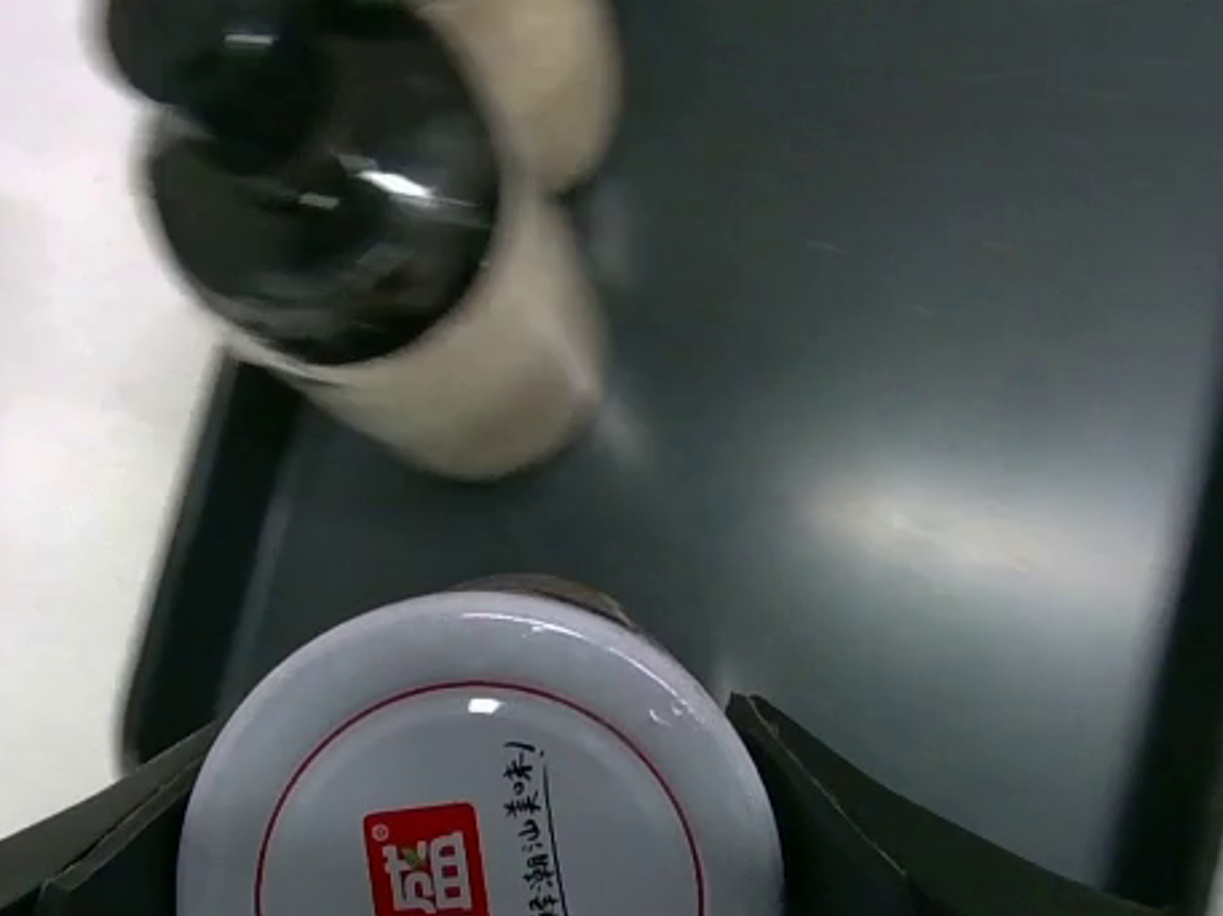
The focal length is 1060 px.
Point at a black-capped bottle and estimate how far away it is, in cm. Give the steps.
Position in the image: (346, 204)
Edges: (200, 296), (481, 105)
Span in the image = √((481 - 200)² + (296 - 105)²) = 340 px
True span ≈ 5.3 cm
Depth = focal length × true span / span in the image = 1060 × 5.3 / 340 = 16.5 cm
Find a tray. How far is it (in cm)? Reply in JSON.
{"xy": [970, 247], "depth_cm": 24.6}
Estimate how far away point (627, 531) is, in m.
0.257
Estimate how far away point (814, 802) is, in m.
0.102
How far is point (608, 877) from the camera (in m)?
0.095
